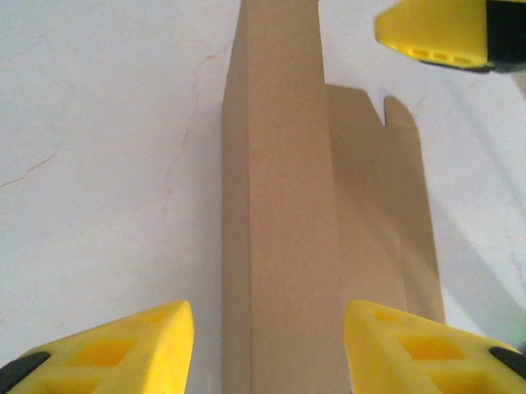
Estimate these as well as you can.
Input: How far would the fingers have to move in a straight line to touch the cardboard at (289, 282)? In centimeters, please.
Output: 6.8 cm
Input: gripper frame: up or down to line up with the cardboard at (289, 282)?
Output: down
